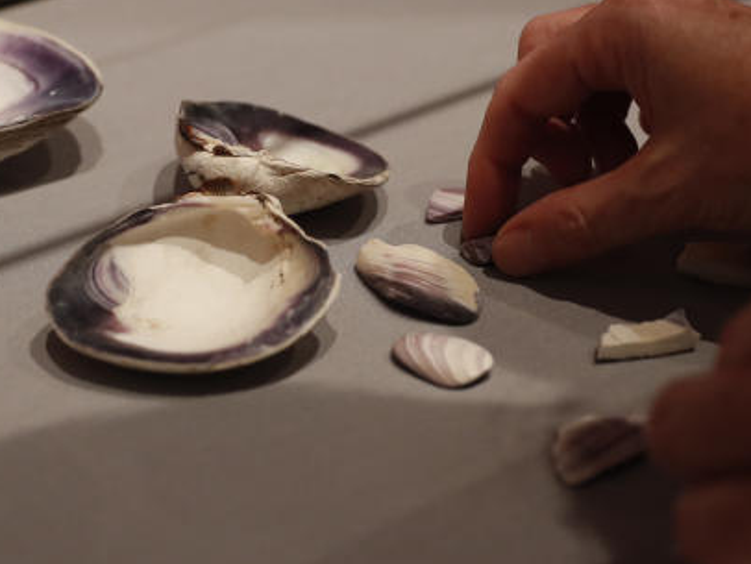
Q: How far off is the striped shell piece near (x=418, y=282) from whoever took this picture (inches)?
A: Approx. 25.6 in.
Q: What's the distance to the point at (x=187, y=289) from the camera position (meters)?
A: Approx. 0.634 m.
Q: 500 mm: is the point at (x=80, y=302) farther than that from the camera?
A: Yes.
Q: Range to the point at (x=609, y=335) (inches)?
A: Approx. 25.0 in.
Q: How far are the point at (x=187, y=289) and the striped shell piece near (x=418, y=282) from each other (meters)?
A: Approx. 0.062 m.
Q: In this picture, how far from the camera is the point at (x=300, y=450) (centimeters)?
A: Approx. 59.8 cm.
